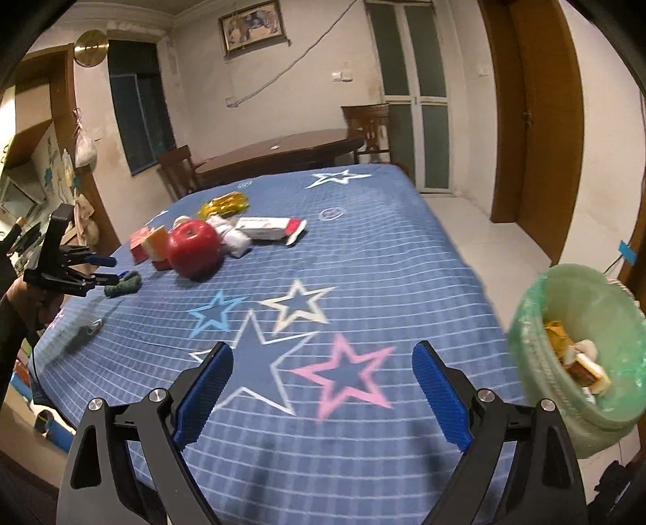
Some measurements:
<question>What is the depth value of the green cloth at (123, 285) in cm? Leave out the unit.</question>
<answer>30.2</answer>
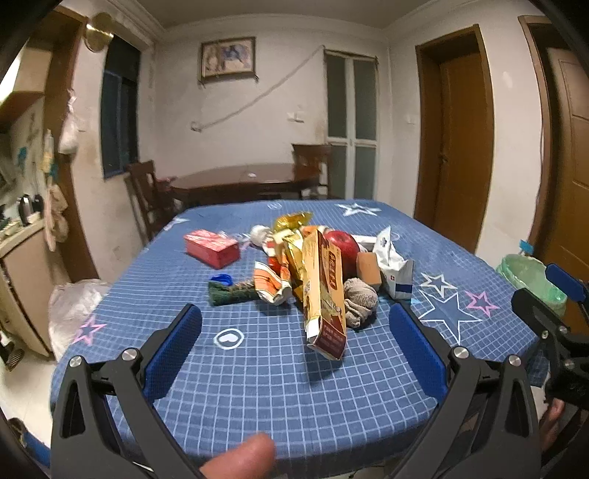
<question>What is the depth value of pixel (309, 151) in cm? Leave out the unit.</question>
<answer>221.7</answer>
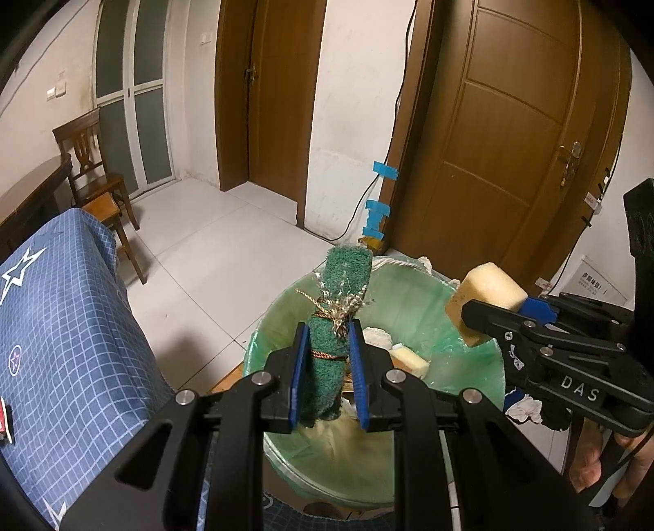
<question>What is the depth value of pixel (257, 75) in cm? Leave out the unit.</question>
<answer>136.7</answer>
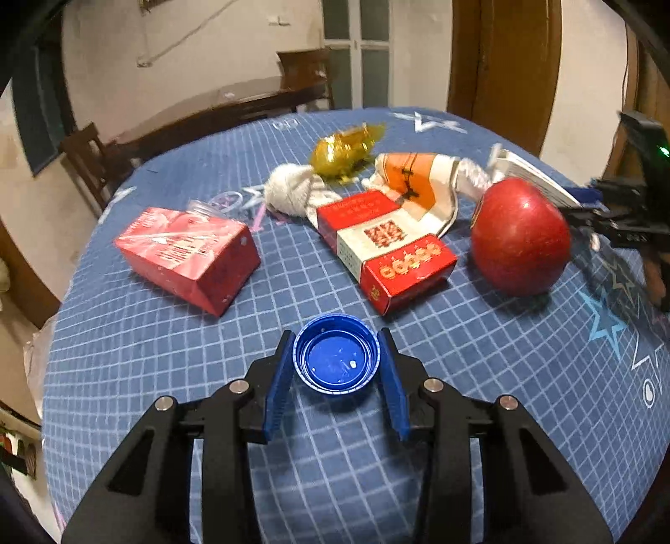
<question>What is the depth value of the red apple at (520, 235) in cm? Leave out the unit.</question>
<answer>10.7</answer>
